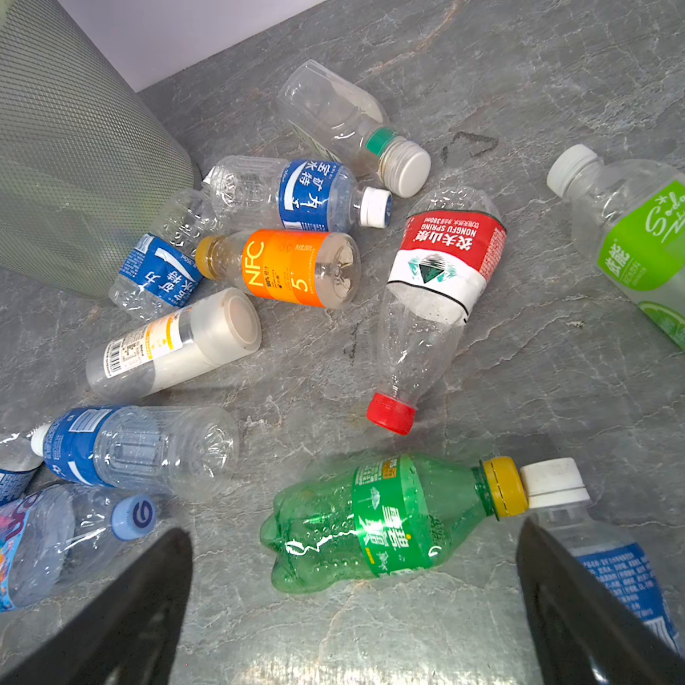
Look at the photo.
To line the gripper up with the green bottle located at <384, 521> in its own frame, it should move 0.019 m to the right and 0.098 m down.
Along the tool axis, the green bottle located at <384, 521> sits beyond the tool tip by 0.084 m.
